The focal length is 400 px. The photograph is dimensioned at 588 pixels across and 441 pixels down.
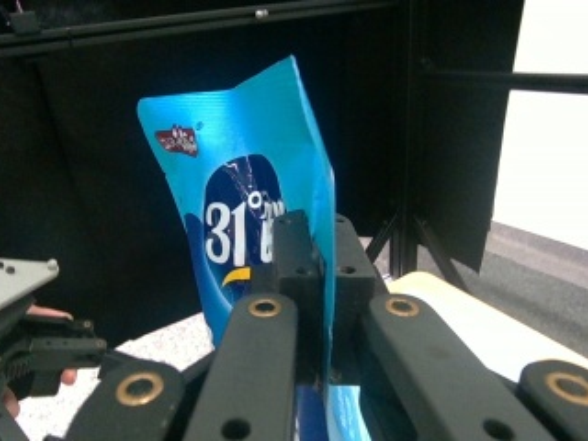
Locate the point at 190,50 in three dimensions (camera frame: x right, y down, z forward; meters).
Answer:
(-0.266, -0.436, 1.009)

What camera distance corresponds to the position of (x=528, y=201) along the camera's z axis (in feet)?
5.56

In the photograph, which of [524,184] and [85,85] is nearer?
[85,85]

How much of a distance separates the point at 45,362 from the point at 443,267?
138.1 cm

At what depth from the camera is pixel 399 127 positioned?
1.36 meters

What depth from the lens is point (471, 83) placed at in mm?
1160

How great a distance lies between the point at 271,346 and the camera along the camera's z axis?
0.06 m

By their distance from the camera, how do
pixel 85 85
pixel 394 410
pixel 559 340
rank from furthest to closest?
pixel 559 340 → pixel 85 85 → pixel 394 410

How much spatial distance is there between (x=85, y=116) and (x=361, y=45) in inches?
32.41

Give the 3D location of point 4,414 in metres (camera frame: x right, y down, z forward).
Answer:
(-0.159, 0.107, 0.210)

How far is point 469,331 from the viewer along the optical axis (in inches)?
18.60

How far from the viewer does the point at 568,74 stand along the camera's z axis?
3.215 feet

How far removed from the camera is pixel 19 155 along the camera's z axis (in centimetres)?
90.9

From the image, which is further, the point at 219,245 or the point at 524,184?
the point at 524,184

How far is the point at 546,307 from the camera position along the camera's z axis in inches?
55.60

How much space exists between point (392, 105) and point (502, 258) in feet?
2.73

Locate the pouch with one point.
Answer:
(254, 195)

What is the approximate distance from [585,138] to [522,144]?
214 millimetres
